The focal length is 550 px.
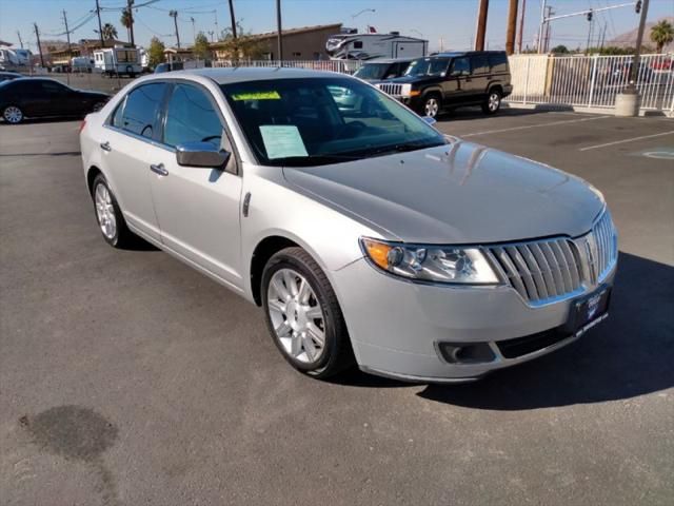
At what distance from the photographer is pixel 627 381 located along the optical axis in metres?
3.08

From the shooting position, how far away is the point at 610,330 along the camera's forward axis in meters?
3.63

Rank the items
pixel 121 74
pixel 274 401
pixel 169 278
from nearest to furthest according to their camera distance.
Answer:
pixel 274 401 → pixel 169 278 → pixel 121 74

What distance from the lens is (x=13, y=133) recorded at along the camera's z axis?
1571 cm

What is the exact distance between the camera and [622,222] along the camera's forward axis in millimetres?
5965

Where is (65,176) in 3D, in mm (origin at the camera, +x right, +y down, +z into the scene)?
(-4507, -1269, 9219)

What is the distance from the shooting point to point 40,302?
14.0 feet

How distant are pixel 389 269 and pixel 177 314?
2078 mm

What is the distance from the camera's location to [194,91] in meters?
3.90

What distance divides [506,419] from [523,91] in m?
22.3

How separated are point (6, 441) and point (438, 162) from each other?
109 inches

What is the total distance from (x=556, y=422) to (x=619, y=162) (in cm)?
806

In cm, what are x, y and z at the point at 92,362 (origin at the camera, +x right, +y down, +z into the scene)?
(-150, 67, 339)

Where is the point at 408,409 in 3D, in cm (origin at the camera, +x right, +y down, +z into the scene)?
(37, 81, 288)

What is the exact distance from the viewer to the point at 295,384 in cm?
312

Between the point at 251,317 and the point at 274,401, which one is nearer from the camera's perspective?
the point at 274,401

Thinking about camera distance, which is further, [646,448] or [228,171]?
[228,171]

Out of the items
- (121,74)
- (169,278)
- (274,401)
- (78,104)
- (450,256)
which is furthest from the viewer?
(121,74)

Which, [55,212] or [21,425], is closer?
[21,425]

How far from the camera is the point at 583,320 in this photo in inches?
109

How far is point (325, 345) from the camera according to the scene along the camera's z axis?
287cm

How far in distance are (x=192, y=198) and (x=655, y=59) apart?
1948 centimetres

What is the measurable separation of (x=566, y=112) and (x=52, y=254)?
18.4 metres
